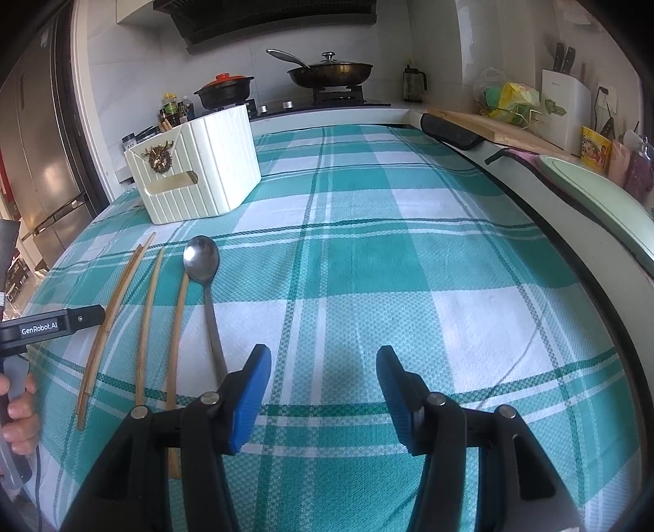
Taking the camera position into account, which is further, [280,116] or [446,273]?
[280,116]

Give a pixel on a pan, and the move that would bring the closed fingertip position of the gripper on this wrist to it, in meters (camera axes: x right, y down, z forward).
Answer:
(331, 74), offset (0.031, -0.744, 0.507)

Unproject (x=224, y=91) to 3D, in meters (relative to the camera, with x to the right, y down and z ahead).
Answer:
(-0.372, -0.723, 0.694)

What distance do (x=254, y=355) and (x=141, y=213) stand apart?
1.432 ft

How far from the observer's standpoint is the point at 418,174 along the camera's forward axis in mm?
320

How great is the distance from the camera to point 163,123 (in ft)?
0.983

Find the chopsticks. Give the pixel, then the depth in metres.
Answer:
(147, 311), 0.178 metres

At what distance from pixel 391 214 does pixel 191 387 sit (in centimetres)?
23.3

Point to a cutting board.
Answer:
[491, 123]

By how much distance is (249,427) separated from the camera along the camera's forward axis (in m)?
0.076

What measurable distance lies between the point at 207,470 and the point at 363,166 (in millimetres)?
394

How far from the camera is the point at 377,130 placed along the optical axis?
565mm

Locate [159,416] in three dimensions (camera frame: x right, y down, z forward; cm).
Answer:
(-5.6, 4.6, 6.4)

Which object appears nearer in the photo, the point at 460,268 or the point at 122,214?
the point at 460,268

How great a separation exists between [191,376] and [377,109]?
74.8cm

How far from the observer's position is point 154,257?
244mm

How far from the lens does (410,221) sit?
9.12 inches

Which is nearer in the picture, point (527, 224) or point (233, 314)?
point (233, 314)

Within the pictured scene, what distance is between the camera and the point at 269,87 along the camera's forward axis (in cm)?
93.8

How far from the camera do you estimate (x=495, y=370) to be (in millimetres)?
115
